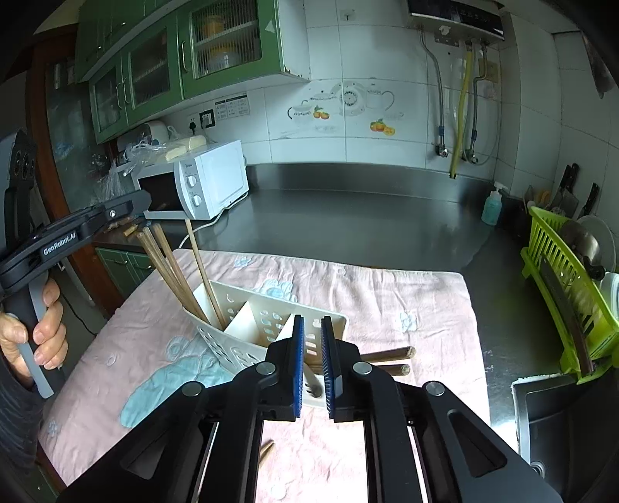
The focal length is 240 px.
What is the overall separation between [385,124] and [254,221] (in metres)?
0.622

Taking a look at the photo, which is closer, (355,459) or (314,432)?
(355,459)

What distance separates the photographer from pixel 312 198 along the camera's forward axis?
0.910 meters

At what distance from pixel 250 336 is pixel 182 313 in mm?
236

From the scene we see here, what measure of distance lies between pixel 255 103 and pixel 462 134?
855mm

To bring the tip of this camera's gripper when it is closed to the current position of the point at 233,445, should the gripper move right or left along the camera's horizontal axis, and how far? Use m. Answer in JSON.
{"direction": "left", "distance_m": 0.020}

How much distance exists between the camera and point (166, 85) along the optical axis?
56.0 centimetres

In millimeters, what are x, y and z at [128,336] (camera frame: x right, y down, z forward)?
(-391, 157, 390)

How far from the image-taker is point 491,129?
615 millimetres

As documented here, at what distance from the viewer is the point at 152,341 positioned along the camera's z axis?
0.383 meters

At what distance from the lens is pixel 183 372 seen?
334 millimetres

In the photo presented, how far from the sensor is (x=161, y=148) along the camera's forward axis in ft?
2.484

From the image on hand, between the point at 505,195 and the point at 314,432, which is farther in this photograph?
the point at 505,195

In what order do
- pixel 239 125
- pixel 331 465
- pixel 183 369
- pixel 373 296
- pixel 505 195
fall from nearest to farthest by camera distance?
pixel 331 465 < pixel 183 369 < pixel 373 296 < pixel 505 195 < pixel 239 125

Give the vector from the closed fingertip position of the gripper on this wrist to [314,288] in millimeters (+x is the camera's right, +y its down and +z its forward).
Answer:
(10, 13, 355)

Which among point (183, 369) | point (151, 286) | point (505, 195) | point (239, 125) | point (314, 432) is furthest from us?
point (239, 125)

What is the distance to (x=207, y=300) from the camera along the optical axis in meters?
0.301

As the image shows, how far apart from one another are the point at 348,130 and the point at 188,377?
94.6cm

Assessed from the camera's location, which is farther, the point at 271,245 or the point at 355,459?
the point at 271,245

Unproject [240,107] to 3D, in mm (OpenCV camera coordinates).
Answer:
(-303, -689, 857)

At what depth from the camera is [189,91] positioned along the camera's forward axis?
56.3cm

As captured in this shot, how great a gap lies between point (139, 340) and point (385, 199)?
0.911 meters

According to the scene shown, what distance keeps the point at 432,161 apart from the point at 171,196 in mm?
1049

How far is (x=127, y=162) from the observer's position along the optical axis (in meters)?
0.878

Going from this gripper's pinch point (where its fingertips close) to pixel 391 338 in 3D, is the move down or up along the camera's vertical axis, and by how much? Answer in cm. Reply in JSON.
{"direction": "down", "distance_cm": 8.8}

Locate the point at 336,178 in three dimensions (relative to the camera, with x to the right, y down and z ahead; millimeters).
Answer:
(114, -356, 946)

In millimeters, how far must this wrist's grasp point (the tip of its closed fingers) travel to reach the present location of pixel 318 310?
122
